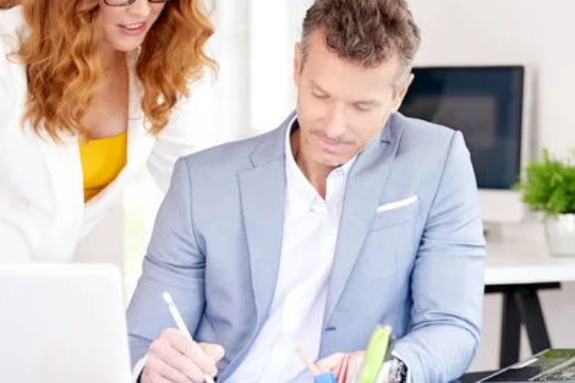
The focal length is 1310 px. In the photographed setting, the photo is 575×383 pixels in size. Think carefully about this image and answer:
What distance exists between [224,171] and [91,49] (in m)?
0.40

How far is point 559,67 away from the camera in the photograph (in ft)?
12.7

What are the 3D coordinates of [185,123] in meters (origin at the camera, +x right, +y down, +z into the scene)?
(-0.21, -0.14, 2.71)

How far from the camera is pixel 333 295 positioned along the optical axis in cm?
201

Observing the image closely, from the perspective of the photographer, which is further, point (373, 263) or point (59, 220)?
point (59, 220)

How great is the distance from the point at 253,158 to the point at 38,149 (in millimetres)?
478

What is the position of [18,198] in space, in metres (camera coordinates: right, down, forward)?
(-0.51, 0.01, 2.49)

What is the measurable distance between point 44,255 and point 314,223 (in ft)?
2.16

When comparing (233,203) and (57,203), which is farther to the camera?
(57,203)

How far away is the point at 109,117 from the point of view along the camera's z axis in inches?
99.7

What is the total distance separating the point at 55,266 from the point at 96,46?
1.15m

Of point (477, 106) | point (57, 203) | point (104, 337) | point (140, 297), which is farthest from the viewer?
point (477, 106)

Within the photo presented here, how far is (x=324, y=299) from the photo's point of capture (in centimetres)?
208

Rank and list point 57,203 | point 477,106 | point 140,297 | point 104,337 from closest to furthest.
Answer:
point 104,337 → point 140,297 → point 57,203 → point 477,106

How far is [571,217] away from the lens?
354 cm

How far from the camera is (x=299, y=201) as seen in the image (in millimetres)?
2109

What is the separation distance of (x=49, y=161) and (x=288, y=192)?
20.5 inches

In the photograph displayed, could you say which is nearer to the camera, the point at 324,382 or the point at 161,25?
the point at 324,382

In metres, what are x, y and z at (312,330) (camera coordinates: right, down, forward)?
(0.04, 0.22, 2.07)

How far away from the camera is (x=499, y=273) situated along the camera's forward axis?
11.1 feet

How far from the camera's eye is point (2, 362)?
4.21ft

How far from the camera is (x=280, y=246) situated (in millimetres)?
2047

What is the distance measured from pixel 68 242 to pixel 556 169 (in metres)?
1.58
